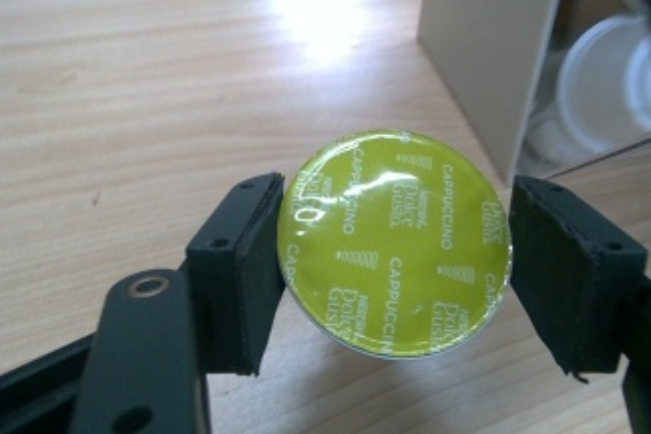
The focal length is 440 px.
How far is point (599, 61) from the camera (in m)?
0.150
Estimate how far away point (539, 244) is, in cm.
9.1
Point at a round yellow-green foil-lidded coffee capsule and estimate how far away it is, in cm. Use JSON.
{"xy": [394, 244], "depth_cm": 8.6}
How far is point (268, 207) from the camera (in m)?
0.086
